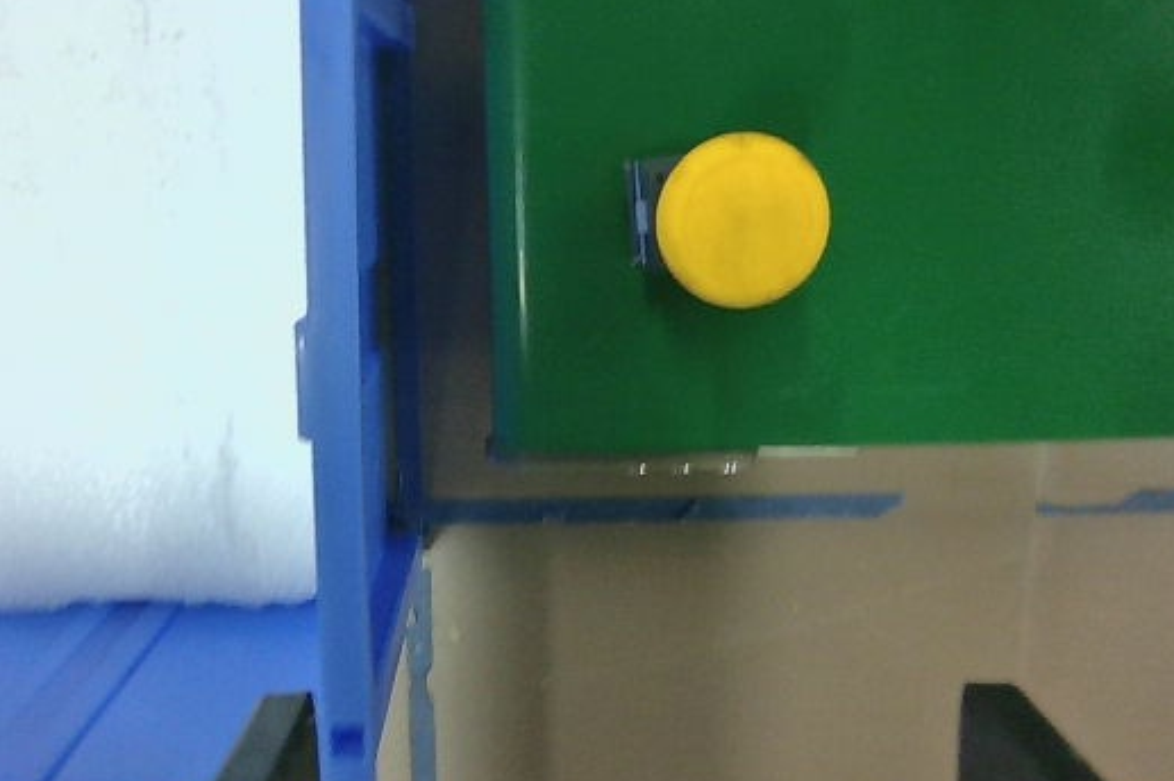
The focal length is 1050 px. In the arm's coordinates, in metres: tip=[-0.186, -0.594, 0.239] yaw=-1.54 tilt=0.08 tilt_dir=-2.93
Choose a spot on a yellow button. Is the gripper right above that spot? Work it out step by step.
Yellow button: at (741, 205)
Spot straight below the gripper: (583, 436)
Gap right in the picture ≈ 0.039 m
Gap up in the picture ≈ 0.070 m
Picture right, in the arm's axes = (cos(yaw), sin(yaw)) = (cos(-1.54), sin(-1.54)) = (0.031, -1.000)
Picture up, in the arm's axes = (-sin(yaw), cos(yaw)) = (1.000, 0.031)
Move = gap right · picture right + gap up · picture up = 0.039 · (0.031, -1.000) + 0.070 · (1.000, 0.031) = (0.071, -0.037) m
New position = tip + move = (-0.186, -0.594) + (0.071, -0.037) = (-0.115, -0.631) m
Length of the move = √(0.071² + (-0.037)²) = 0.080 m
Lined up (within 0.02 m)? 0.080 ≥ 0.02, so no
